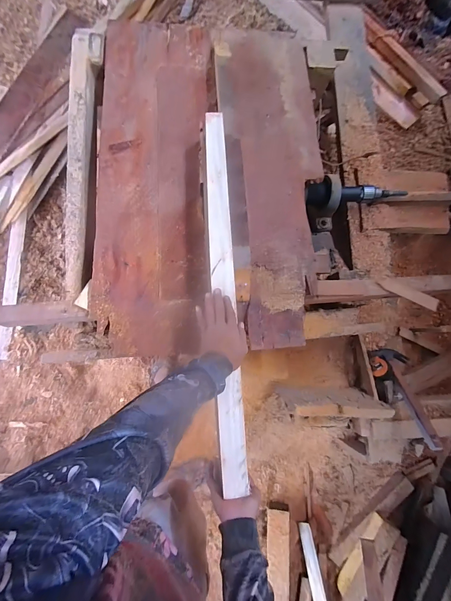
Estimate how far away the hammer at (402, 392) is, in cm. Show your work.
Edges: (390, 348), (431, 450)
Real size across the view ~ 34.0 cm
Size in the image = sqrt((431 - 390)**2 + (450 - 348)**2) = 110 px
Focal length ~ 270 px
Depth = focal length * real size / size in the image = 270 * 34.0 / 110 = 83.5 cm
